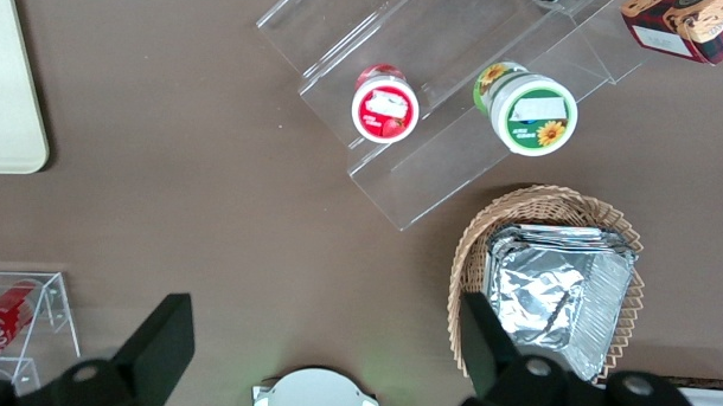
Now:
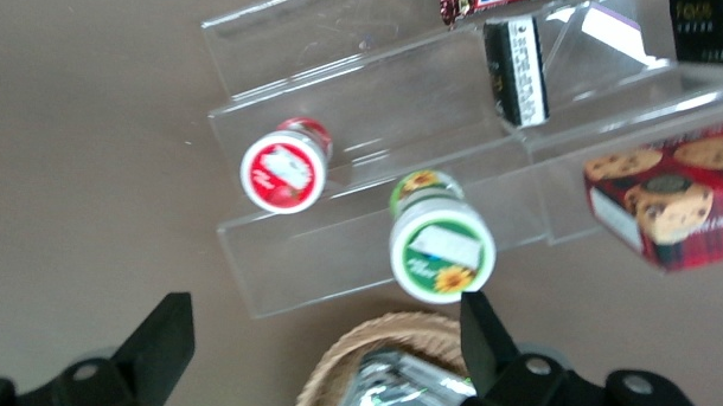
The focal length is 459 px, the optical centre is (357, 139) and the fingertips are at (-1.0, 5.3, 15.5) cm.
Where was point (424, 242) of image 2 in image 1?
[520, 113]
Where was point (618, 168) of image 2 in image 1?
out of view
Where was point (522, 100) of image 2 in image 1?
out of view
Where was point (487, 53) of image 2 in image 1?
out of view
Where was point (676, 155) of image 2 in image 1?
out of view
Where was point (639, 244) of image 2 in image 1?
[687, 50]
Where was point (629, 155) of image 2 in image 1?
out of view
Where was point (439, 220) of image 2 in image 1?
[524, 93]
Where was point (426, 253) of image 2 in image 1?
[524, 120]
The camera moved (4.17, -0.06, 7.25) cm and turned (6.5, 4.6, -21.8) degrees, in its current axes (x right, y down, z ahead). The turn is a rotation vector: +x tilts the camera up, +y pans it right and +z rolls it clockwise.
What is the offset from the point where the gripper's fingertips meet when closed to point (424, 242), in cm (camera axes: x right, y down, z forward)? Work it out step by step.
Match in image 1: (520, 113)
Lens distortion: small
Without the rotation = (520, 113) rotated by (-6.5, -4.6, 21.8) degrees = (470, 218)
Parallax in x = 470 - 424 = 46 px
Pixels from centre = 470 - 357 = 113 px
Depth = (focal length · move right - pixels from centre · move ahead) / parallax = (459 · 4.17 - 113 · 7.25) / 46 = (1914.03 - 819.25) / 46 = 1094.78 / 46 = 23.8 cm
Right of the camera = (x - centre x) · depth / focal length = (424 - 357) · 23.8 / 459 = 3.5 cm
Down from the camera = (y - centre y) · depth / focal length = (242 - 139) · 23.8 / 459 = 5.3 cm
Offset = (right, down, depth) - fingertips = (3.5, 5.3, 23.8) - (-1.0, 5.3, 15.5) = (4.5, 0.0, 8.3) cm
Is that point where the fingertips would close? no
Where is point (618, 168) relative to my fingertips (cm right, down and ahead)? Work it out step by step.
Match in image 1: out of view, so can't triangulate
Estimated depth ≈ 28.7 cm
Right of the camera ≈ 16.5 cm
Down from the camera ≈ 1.9 cm
Offset = (right, down, depth) - fingertips = (16.5, 1.9, 28.7) - (-1.0, 5.3, 15.5) = (17.5, -3.4, 13.2) cm
Is that point where the fingertips would close? no
